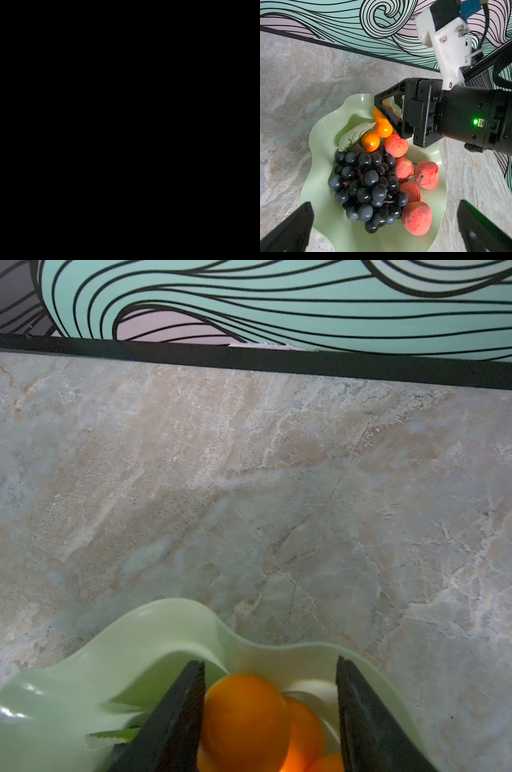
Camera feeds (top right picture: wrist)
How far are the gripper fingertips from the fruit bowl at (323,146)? 4.8 inches.
